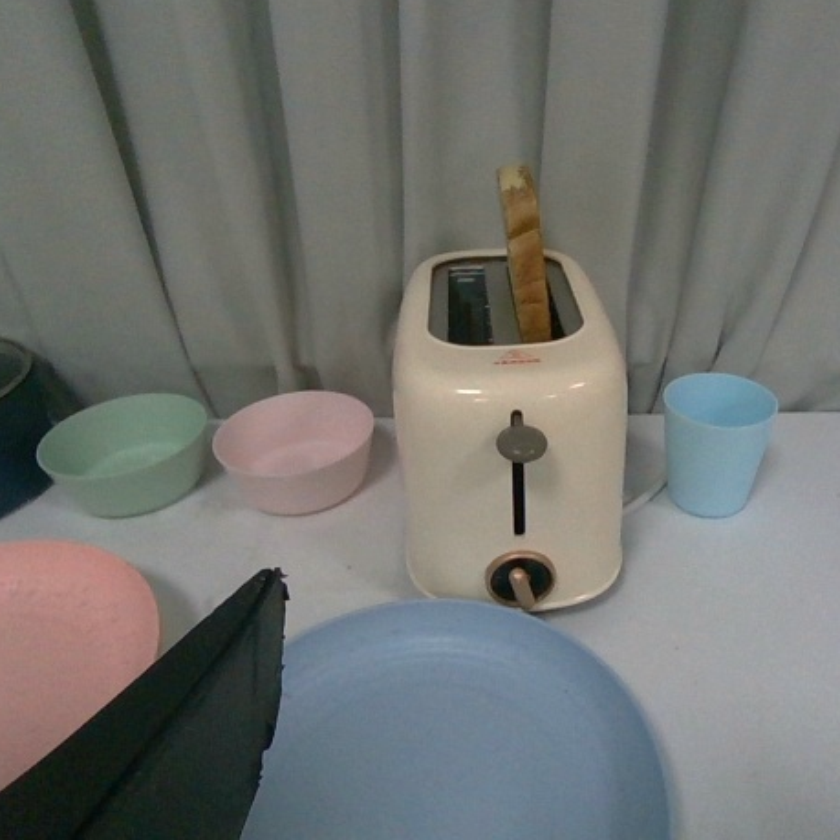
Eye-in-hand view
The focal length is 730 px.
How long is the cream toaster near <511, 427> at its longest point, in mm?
My estimate is 199 millimetres.
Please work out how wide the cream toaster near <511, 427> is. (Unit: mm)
Best guess: 121 millimetres.
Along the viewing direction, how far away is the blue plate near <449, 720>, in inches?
Roughly 14.6 inches.
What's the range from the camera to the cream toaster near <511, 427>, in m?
Estimated at 0.357 metres.
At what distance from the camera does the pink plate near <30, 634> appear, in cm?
Roughly 42.7 centimetres from the viewpoint.
